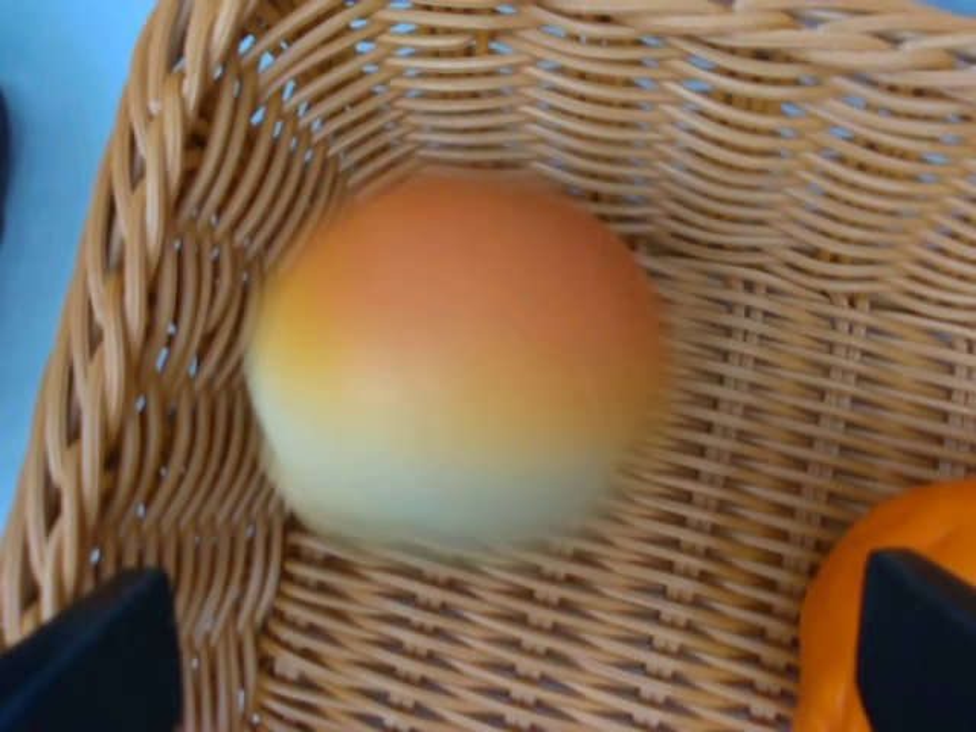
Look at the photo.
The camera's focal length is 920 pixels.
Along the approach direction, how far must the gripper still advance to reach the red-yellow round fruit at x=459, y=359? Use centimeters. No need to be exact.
4
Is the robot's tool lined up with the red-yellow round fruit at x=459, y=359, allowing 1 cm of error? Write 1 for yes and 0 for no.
0
